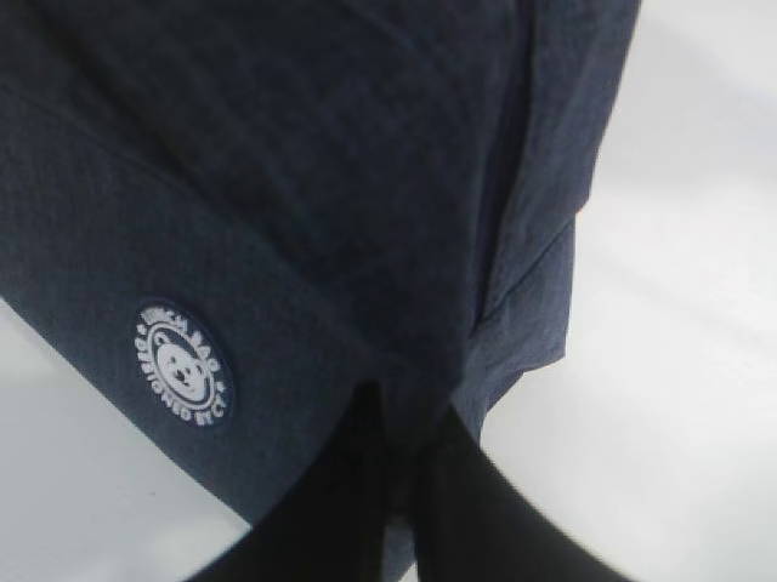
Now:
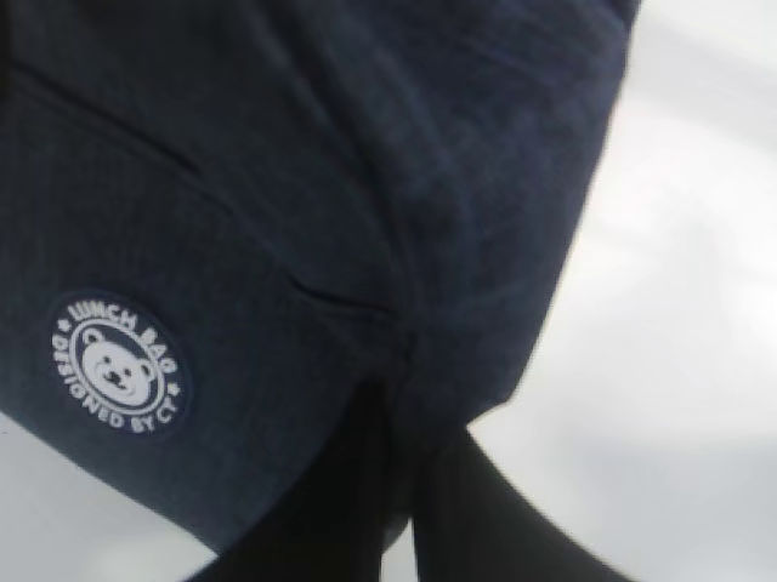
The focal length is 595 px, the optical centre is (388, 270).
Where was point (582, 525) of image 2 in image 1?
out of view
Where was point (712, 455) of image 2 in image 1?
out of view
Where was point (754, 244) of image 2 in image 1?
out of view
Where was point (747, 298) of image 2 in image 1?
out of view
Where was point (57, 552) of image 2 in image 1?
out of view
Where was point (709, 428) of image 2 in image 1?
out of view
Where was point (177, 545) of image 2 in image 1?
out of view
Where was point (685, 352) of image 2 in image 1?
out of view
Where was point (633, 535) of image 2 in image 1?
out of view
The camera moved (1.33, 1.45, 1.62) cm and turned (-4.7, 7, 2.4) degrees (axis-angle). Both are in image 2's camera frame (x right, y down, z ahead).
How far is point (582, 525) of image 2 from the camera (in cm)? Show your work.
Same point in image 1: out of view, so can't triangulate
Estimated depth ≈ 23.0 cm
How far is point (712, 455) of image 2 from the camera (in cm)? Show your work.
Same point in image 1: out of view, so can't triangulate
Estimated depth ≈ 24.7 cm
